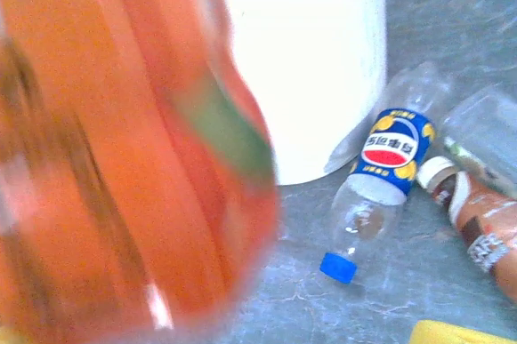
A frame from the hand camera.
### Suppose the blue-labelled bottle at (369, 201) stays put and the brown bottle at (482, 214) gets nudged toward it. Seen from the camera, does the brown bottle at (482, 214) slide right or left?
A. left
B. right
A

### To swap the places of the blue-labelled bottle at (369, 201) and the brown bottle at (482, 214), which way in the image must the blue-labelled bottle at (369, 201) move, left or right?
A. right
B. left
A

